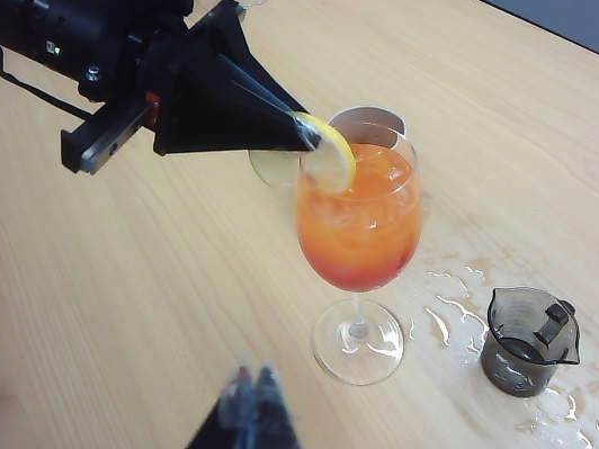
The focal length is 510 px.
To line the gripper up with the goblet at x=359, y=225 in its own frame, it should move 4 cm to the right and 8 cm down.
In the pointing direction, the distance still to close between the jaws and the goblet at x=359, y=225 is 15 cm.
